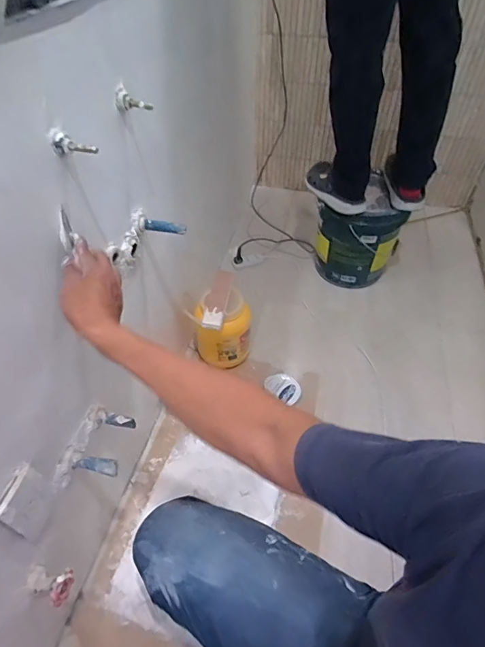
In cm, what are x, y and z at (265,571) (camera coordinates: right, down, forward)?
(3.3, 34.9, 54.2)

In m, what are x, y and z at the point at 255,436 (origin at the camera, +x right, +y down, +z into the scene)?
(0.013, 0.116, 0.395)

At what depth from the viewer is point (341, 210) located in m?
1.169

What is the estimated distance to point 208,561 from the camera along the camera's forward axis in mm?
567

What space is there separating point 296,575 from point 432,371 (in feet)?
2.918

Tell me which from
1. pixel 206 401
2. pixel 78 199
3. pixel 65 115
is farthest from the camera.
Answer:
pixel 78 199

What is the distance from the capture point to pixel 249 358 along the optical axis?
1.182m

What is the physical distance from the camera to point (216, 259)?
4.946 ft

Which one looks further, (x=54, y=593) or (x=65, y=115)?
(x=54, y=593)

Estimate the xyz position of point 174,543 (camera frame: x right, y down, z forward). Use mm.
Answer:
(-105, 341, 600)

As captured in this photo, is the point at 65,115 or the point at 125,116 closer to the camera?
the point at 65,115

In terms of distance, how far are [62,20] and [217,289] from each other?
0.658 meters

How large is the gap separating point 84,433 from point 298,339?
715 millimetres

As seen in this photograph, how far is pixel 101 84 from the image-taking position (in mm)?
598

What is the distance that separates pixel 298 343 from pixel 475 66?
51.07 inches

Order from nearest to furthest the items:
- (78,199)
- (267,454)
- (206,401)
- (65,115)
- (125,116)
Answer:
(267,454)
(206,401)
(65,115)
(78,199)
(125,116)

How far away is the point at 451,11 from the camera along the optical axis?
3.058 ft

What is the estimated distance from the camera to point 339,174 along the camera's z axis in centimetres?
115.2

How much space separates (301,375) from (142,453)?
0.498m

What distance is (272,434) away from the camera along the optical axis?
0.389m

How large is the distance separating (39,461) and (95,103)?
56.5cm

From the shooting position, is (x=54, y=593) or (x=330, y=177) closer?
(x=54, y=593)

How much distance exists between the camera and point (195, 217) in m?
1.189
